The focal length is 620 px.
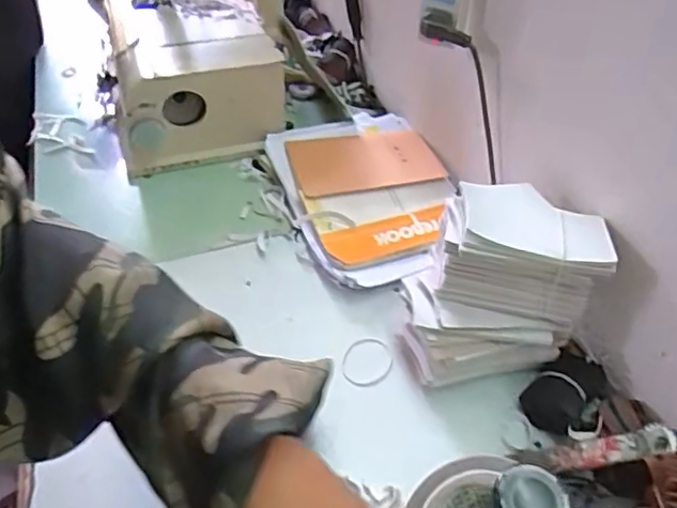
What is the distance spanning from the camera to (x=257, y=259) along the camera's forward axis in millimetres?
769

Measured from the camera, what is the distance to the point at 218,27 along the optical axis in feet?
3.039

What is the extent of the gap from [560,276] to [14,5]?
3.112 ft

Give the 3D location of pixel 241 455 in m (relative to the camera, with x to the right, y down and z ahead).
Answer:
(-0.045, 0.093, 0.303)

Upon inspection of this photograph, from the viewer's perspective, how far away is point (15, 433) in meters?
0.411

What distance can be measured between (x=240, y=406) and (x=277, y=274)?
449 millimetres

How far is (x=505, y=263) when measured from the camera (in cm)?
55.6

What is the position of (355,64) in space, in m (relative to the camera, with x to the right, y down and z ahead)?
(0.031, -0.343, 1.081)

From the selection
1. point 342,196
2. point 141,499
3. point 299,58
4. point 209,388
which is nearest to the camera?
point 209,388

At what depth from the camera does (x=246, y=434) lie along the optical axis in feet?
1.000

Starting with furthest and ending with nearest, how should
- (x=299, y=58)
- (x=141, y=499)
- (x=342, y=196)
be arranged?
(x=299, y=58)
(x=342, y=196)
(x=141, y=499)

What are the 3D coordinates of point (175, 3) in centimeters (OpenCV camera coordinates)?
(-25.7, -39.7, 94.9)

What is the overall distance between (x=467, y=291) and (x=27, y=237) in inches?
15.28

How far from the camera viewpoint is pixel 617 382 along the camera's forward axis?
61.8 cm

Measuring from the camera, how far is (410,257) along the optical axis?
0.746 m

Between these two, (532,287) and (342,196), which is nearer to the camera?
(532,287)

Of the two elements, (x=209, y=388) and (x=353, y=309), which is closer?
(x=209, y=388)

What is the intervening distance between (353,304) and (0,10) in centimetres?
75.3

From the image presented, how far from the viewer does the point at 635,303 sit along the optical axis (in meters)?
0.585

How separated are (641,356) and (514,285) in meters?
0.137

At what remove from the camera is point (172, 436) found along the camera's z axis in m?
0.325

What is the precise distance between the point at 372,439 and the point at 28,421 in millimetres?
326
